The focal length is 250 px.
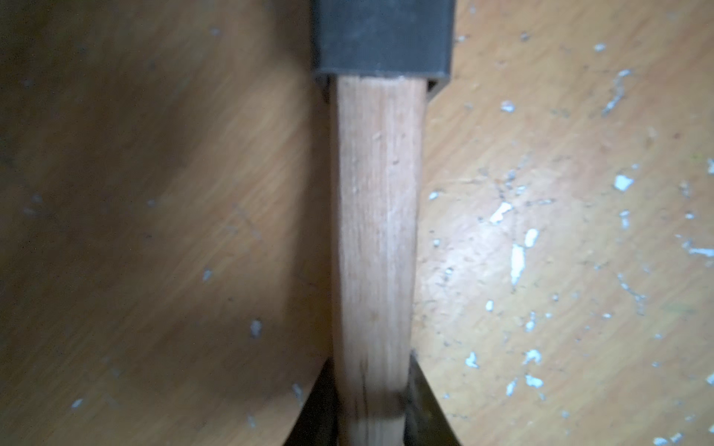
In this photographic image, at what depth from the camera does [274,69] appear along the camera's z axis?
2.99 inches

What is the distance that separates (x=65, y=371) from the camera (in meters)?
0.09

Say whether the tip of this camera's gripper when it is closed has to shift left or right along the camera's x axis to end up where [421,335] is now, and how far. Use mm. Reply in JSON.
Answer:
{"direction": "right", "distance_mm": 23}

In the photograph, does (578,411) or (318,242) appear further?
(578,411)

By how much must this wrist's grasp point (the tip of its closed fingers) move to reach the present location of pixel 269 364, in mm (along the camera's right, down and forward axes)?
(-36, 0, 1)

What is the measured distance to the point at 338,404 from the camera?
72 mm

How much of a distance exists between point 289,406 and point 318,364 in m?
0.02

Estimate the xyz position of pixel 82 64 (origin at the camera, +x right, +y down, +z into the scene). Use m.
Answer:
(-0.082, -0.044, 0.073)

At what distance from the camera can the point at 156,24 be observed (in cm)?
7.2

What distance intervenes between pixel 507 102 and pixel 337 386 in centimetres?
10.0

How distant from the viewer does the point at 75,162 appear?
3.07 inches

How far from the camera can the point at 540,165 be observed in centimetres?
8.8

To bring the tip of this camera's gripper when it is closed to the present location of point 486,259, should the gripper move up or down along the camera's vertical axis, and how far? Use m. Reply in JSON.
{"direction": "up", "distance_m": 0.038}

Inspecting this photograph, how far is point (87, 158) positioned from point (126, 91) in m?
0.02

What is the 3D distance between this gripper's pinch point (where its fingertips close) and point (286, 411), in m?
0.04

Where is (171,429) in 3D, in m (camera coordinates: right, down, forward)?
(-0.077, 0.077, 0.100)

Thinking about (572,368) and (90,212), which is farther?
(572,368)

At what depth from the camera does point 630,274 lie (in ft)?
0.33

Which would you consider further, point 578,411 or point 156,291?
point 578,411

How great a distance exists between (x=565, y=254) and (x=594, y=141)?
0.129 ft

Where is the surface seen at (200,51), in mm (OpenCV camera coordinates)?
(-48, -48, 74)

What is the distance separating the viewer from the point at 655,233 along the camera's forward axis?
97 millimetres

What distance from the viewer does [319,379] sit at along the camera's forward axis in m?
0.08

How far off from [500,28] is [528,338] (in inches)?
4.24

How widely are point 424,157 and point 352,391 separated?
0.08 m
